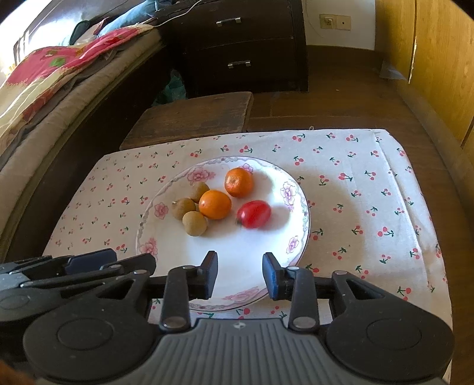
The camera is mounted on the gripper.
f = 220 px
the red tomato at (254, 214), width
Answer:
35 mm
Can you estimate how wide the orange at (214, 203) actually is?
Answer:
35 mm
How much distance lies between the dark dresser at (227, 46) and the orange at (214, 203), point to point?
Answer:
787 mm
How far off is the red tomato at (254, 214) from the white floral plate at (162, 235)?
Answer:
112 mm
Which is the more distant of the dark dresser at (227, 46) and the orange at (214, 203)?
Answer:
the dark dresser
